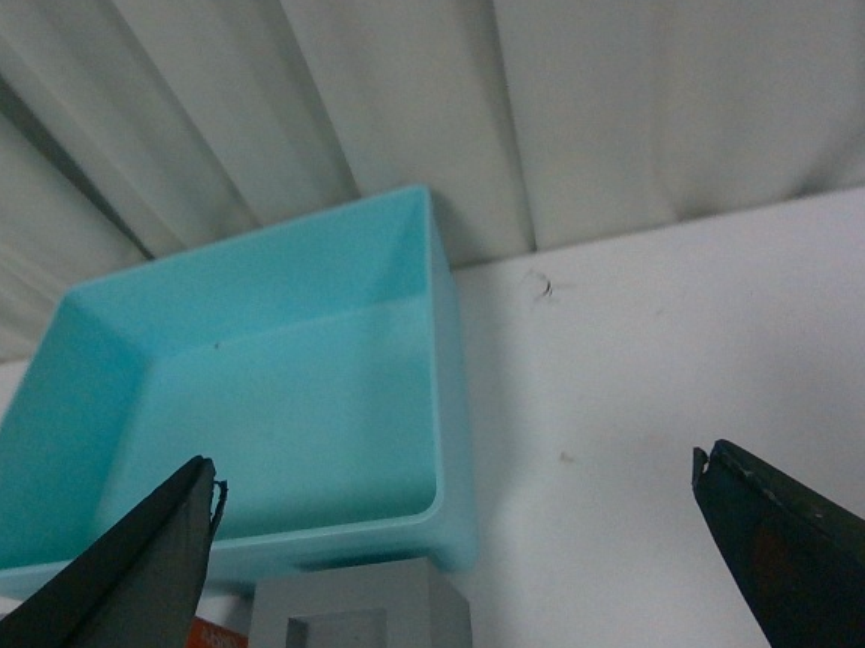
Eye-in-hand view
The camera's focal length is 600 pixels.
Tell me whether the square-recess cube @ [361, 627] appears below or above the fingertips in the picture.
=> The square-recess cube @ [361, 627] appears below the fingertips in the picture.
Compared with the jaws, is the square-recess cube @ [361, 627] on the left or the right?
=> The answer is left.
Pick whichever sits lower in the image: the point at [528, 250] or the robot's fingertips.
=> The robot's fingertips are lower in the image.
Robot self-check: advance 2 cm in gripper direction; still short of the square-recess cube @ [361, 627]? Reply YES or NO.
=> YES.
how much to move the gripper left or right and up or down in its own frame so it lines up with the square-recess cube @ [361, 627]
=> Go 1.5 cm left and 10.1 cm down.
